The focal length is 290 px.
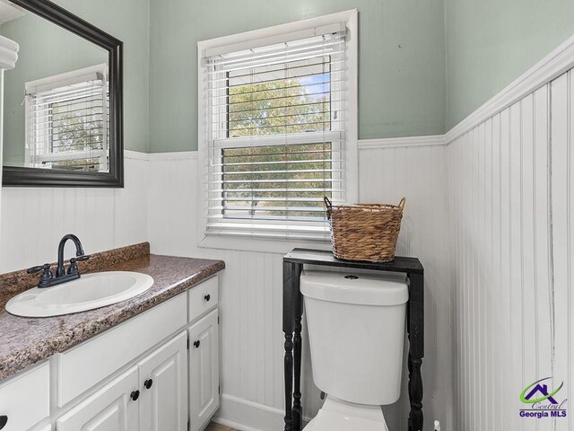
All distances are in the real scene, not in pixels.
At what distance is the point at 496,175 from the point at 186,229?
1562 mm

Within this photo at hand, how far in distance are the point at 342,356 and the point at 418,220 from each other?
0.70 m

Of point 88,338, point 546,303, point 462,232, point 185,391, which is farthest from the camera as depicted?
point 185,391

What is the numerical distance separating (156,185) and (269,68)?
0.99 meters

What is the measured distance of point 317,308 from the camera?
4.13ft

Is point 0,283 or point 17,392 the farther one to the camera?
point 0,283

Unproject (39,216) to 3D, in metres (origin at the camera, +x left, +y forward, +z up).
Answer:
(1.08, 1.29, -0.01)

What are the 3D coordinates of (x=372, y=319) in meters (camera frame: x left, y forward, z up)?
(-0.34, 1.17, -0.41)

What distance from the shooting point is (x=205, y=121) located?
5.66ft

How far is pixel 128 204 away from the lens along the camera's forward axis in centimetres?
174

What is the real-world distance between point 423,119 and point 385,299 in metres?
0.84

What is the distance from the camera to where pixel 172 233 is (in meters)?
1.83

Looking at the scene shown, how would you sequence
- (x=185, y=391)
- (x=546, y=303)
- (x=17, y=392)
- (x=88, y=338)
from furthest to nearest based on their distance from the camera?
(x=185, y=391)
(x=88, y=338)
(x=17, y=392)
(x=546, y=303)

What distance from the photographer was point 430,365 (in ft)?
4.52

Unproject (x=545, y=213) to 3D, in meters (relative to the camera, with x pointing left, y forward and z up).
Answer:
(-0.48, 0.55, 0.00)

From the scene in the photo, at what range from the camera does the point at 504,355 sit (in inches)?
29.0

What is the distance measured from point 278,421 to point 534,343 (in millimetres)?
1420

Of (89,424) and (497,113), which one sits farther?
(89,424)

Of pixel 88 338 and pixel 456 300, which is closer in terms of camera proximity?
pixel 88 338

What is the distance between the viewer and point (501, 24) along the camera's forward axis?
73 cm

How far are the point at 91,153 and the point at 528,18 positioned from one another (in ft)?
5.74

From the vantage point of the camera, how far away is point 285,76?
1591mm

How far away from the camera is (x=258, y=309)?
1.63m
